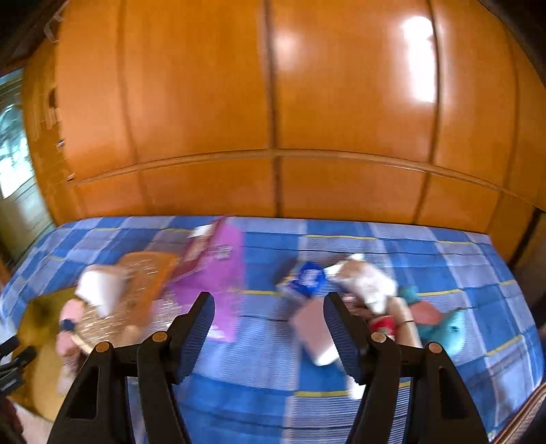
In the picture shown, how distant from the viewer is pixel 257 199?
51.3 cm

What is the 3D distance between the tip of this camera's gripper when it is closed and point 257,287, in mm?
225

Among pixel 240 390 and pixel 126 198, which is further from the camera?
pixel 126 198

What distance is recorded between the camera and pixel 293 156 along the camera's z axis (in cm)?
43.4

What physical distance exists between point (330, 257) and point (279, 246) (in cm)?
10.7

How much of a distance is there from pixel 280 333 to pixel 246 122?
0.405 m

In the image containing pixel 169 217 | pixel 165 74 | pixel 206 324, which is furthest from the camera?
pixel 169 217

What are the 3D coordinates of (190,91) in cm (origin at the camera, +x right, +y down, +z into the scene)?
(-17.1, -32.2, 35.4)

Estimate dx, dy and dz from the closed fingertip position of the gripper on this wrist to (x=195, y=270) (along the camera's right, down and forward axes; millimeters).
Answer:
(-71, -6, 61)

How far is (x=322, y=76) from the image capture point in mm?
313

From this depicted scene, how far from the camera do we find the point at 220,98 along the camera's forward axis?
14.35 inches

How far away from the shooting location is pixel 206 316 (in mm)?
101

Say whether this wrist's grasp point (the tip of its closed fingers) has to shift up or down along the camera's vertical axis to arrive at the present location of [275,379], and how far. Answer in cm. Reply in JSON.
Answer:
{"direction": "down", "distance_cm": 14.3}

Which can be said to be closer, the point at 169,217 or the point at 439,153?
the point at 439,153

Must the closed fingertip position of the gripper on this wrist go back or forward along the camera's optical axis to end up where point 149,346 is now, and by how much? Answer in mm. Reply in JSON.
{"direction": "back", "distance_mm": 64}

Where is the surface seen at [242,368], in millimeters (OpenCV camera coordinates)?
(-35, 170, 236)

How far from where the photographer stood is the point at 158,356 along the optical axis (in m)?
0.061

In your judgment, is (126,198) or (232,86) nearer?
(232,86)

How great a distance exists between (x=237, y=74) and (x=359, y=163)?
0.330 m

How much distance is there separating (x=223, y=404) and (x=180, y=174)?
1.642ft

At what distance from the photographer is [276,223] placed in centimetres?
49.6

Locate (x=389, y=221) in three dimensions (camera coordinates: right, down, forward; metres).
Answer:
(0.328, -0.046, 0.501)

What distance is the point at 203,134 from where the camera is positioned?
1.370ft

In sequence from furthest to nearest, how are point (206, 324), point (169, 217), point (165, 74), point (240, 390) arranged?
point (169, 217)
point (165, 74)
point (240, 390)
point (206, 324)

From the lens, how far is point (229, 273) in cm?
23.4

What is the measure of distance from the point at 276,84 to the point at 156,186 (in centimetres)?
40.9

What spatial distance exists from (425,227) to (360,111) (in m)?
0.357
